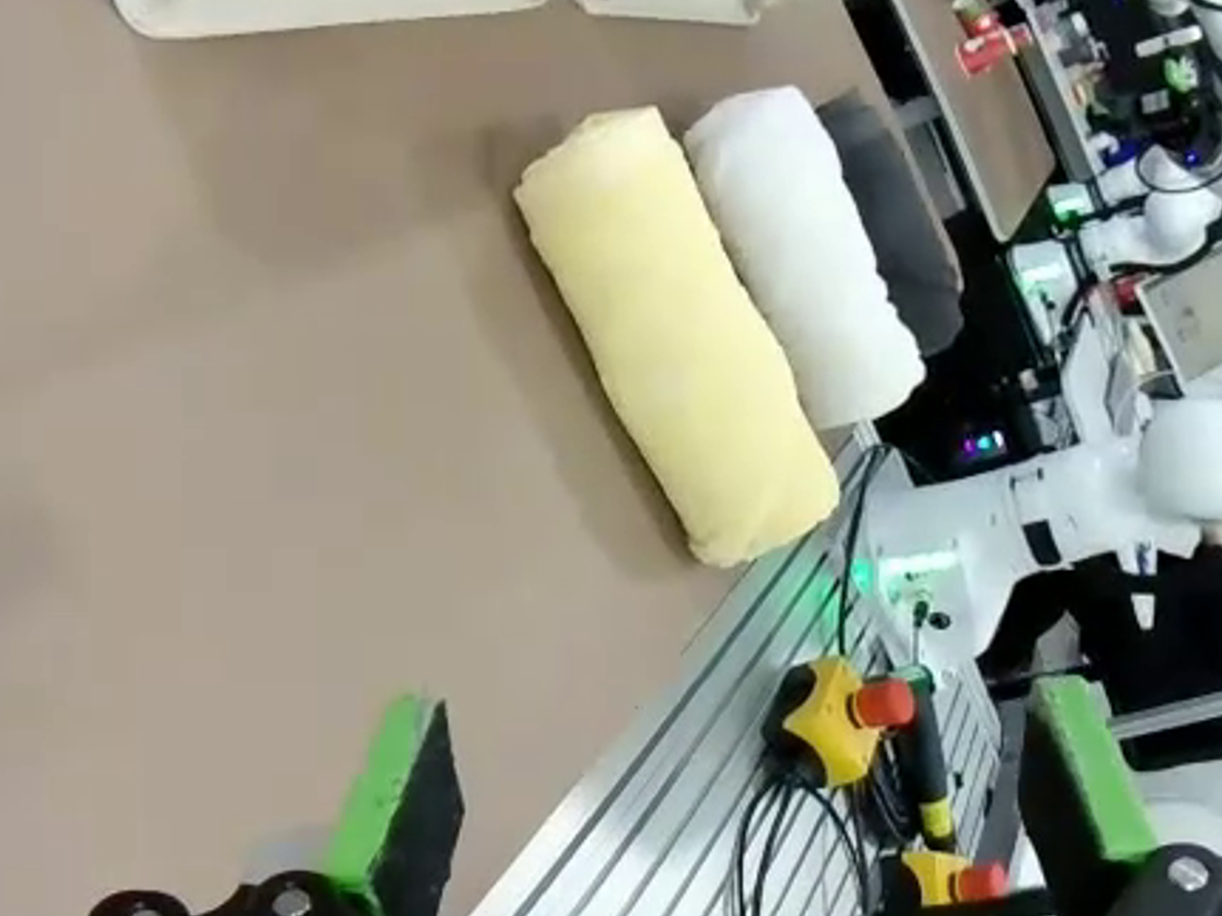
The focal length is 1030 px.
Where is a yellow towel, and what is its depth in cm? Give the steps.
Position in the image: (690, 367)
Endpoints: (576, 135), (780, 544)
Apparent span = √((780 − 576)² + (544 − 135)²) = 457 px
True span ≈ 20.6 cm
Distance from the camera = focal length × true span ÷ apparent span = 1030 × 20.6 ÷ 457 = 46.4 cm
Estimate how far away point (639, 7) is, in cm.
61.7
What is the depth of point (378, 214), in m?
0.38
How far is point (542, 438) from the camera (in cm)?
43.0
